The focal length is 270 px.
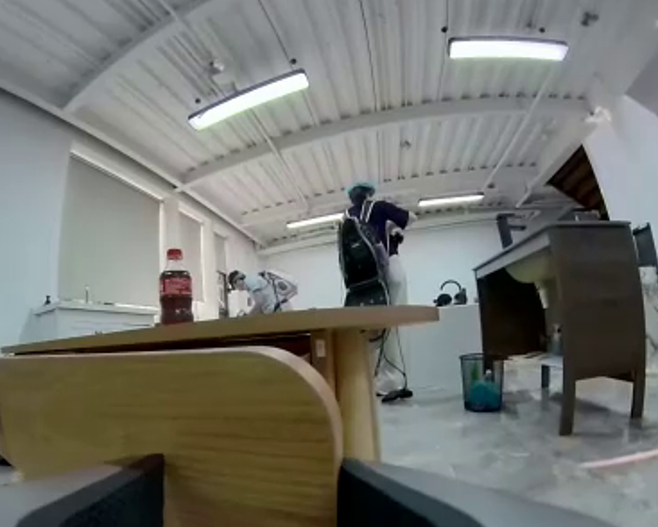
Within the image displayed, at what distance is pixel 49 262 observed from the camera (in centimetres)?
155.8

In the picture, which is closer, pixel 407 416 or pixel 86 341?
pixel 86 341

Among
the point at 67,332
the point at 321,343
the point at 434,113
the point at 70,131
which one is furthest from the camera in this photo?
the point at 434,113

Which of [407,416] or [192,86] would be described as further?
[192,86]

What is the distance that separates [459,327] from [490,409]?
2.667 feet

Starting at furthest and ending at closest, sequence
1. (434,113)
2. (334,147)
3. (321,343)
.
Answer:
(334,147) > (434,113) > (321,343)

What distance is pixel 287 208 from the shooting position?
5.238 metres

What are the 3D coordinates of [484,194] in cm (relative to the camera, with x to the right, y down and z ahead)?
(294.2, -135.8, 518.6)

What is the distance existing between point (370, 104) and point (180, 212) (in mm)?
3090

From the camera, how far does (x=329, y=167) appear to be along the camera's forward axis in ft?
14.382

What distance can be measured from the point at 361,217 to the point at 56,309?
2.273m

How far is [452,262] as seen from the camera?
5.501 metres

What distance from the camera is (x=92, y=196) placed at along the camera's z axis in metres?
2.324

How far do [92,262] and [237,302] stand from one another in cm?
306.4

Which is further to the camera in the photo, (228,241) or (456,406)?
(228,241)

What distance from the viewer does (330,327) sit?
0.710 feet

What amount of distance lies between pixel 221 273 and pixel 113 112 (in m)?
3.215

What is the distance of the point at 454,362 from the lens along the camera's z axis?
1.932 metres

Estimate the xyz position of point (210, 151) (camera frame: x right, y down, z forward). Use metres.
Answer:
(-1.493, -1.580, 3.436)

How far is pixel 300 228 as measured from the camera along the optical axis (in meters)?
6.042

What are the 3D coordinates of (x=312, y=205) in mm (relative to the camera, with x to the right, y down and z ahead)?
(-276, -1080, 5177)

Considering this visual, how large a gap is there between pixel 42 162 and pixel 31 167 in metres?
0.144

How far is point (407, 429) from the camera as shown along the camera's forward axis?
1084 mm
